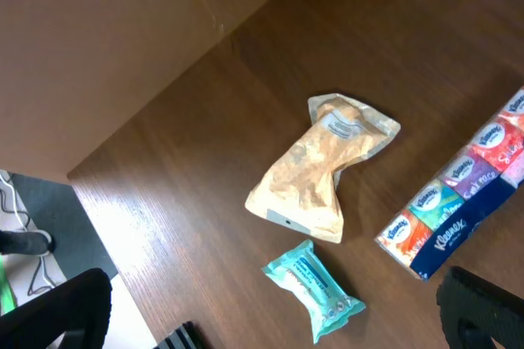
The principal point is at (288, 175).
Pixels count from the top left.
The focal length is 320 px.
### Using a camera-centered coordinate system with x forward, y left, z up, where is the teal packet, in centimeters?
(40.7, -1.5, -12.5)

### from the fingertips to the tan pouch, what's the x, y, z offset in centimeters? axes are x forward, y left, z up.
(34.6, -0.8, 0.0)

